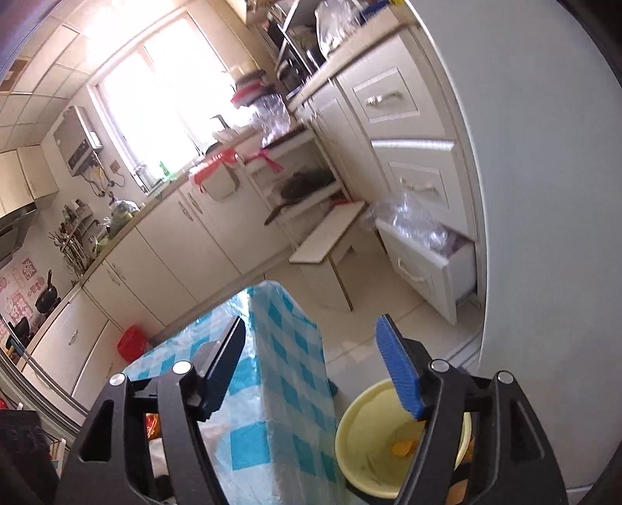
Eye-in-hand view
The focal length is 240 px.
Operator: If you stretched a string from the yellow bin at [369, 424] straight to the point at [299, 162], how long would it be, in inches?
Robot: 47 in
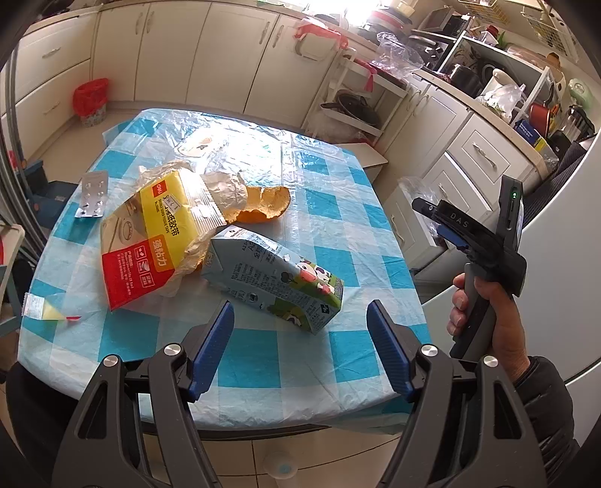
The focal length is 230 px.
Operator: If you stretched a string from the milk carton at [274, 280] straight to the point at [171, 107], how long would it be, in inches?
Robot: 57 in
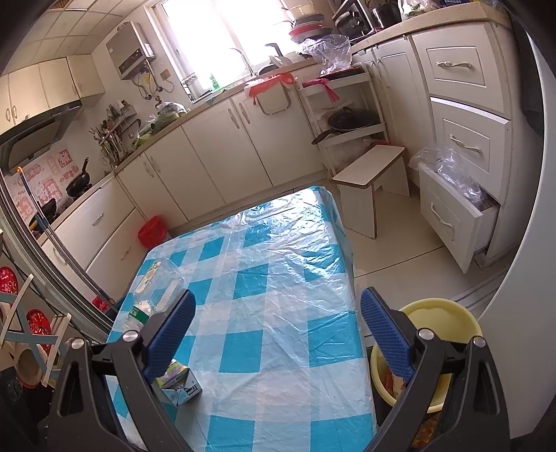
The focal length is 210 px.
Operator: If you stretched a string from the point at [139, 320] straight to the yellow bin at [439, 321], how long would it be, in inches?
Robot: 23 in
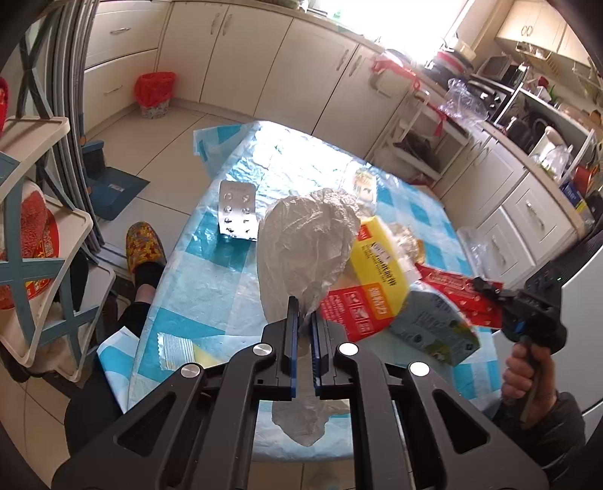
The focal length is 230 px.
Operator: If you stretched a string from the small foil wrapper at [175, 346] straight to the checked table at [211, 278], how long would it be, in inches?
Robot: 3 in
